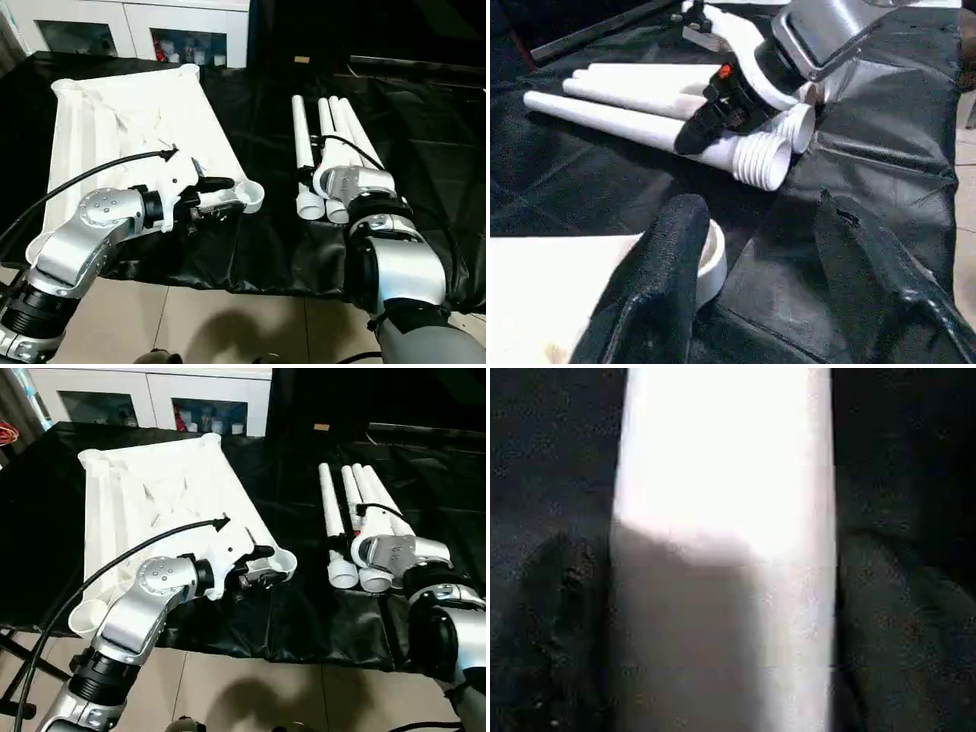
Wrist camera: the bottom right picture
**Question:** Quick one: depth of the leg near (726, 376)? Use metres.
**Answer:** about 0.107 m

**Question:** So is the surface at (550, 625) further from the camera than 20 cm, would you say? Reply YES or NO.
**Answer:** NO

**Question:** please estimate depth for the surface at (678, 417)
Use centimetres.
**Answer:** about 10.6 cm

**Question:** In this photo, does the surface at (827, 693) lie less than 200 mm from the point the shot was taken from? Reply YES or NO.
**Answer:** YES

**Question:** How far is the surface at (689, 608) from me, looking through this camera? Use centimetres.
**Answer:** about 9.9 cm

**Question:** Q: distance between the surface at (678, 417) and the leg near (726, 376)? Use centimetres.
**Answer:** about 1.1 cm

